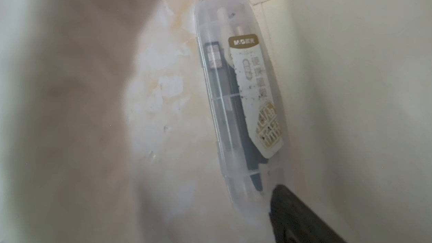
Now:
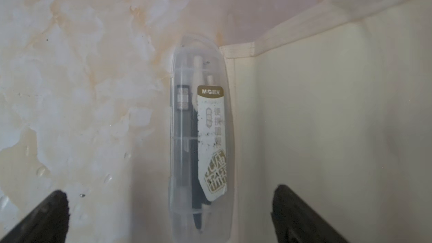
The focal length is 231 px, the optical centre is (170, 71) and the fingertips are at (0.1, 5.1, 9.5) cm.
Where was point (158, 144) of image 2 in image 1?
[197, 110]
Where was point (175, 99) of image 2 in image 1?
[206, 59]
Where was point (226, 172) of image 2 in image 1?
[279, 124]
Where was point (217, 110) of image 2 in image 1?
[256, 60]
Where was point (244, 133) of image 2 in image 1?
[289, 79]
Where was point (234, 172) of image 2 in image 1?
[286, 123]
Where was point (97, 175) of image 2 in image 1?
[140, 154]
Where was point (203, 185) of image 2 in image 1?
[256, 142]
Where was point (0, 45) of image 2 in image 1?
[14, 41]
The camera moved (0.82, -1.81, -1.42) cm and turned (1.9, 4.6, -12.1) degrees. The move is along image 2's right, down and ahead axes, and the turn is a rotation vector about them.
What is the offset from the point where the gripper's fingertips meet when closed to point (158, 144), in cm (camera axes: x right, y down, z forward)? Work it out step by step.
Same point in image 1: (197, 110)
Lens distortion: small, but non-square pixels can throw off triangulation
Depth by eye ≈ 16.8 cm
Right of the camera ≈ -0.9 cm
Down from the camera ≈ 5.0 cm
Offset = (right, down, depth) - fingertips = (-0.9, 5.0, 16.8) - (0.1, 5.1, 9.5) = (-1.0, -0.1, 7.3) cm
Between the fingers? no
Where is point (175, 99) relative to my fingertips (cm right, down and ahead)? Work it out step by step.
Same point in image 1: (206, 59)
Lens distortion: small, but non-square pixels can throw off triangulation
Depth by eye ≈ 16.8 cm
Right of the camera = (x - centre x) · depth / focal length = (175 - 170) · 16.8 / 231 = 0.4 cm
Down from the camera = (y - centre y) · depth / focal length = (99 - 71) · 16.8 / 231 = 2.0 cm
Offset = (right, down, depth) - fingertips = (0.4, 2.0, 16.8) - (0.1, 5.1, 9.5) = (0.3, -3.1, 7.3) cm
Between the fingers? no
